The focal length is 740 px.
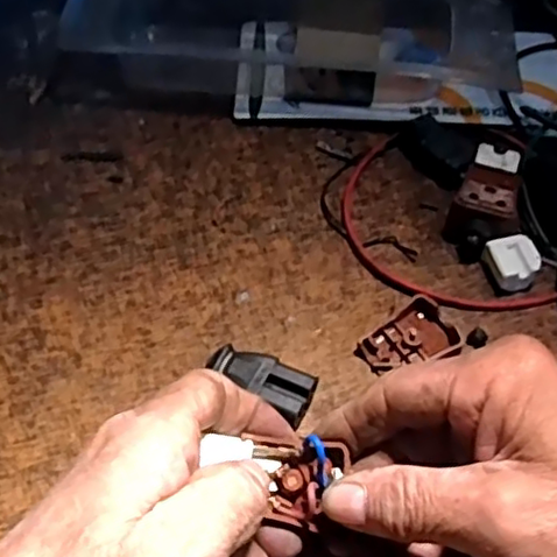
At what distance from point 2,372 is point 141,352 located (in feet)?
0.198

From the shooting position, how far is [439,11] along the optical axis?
443mm

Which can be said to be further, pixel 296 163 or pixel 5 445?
pixel 296 163

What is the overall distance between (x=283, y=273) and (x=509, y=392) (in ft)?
0.514

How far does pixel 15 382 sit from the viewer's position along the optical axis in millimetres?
323

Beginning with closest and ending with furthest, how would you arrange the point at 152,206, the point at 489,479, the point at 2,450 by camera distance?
the point at 489,479 < the point at 2,450 < the point at 152,206

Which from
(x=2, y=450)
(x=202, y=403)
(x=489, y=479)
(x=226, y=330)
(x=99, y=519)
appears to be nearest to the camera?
(x=99, y=519)

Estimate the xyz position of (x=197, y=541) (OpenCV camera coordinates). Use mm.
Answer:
(-22, 72, 198)

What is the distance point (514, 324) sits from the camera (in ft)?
1.131

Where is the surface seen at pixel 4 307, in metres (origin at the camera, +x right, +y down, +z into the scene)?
(-0.128, 0.014, 0.349)

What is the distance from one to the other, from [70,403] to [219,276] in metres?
0.093

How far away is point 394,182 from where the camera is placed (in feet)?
1.312

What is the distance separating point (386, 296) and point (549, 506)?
0.521ft

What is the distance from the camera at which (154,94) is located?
44.2cm

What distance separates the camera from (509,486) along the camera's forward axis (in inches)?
8.34

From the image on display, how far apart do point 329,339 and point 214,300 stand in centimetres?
5.8

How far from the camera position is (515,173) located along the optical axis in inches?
15.01

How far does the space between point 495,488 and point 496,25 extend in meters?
0.310

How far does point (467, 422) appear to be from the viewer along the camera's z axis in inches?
9.25

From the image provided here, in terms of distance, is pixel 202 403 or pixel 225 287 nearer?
pixel 202 403

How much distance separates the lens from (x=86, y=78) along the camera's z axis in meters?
0.449

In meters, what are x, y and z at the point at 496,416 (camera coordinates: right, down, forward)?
(0.069, 0.043, 0.227)
